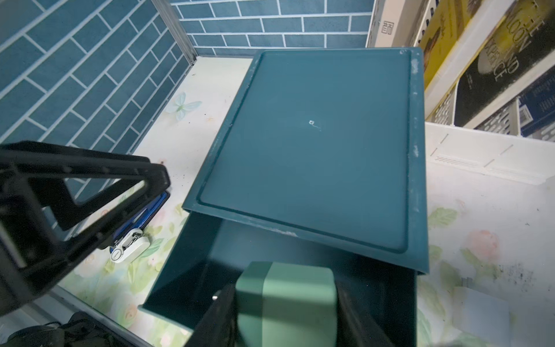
Depth reading at the point at (381, 227)? (Unit: cm) Round it. -> 13
which is deeper the point at (290, 21) or the point at (373, 98) -> point at (290, 21)
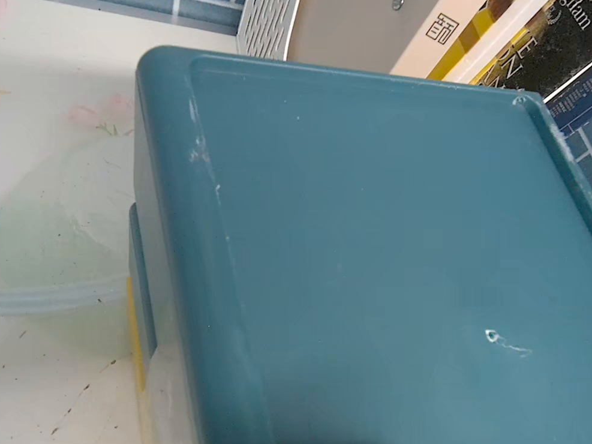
Depth reading at the drawer at (418, 257)? (Unit: cm) Round it. -> 13
which is deeper the point at (6, 420) or the point at (552, 188) -> point at (6, 420)
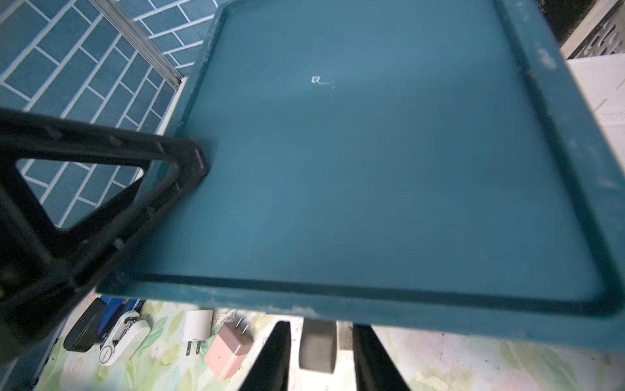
Depth reading at the white plug at (197, 326)? (Unit: cm) Round it. -> 29
which is deeper the pink plug at (228, 350) or the point at (96, 309) -> point at (96, 309)
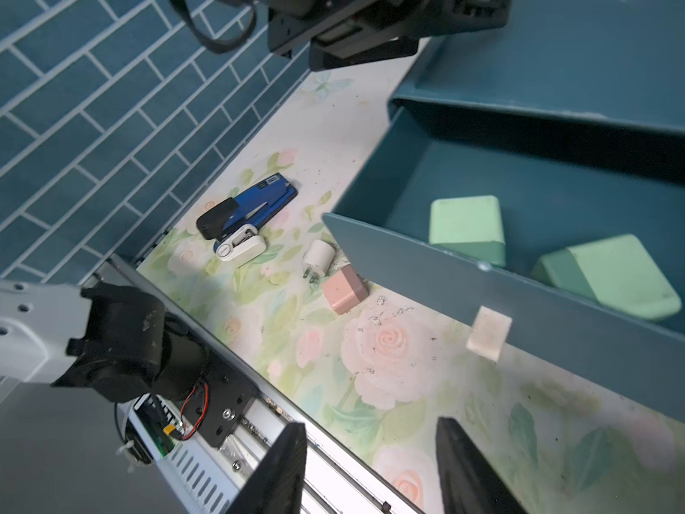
Depth reading at the stapler at (246, 208)? (Unit: cm) Round it. -> 45
which is deeper the white plug at (319, 257) or the point at (580, 73) -> white plug at (319, 257)
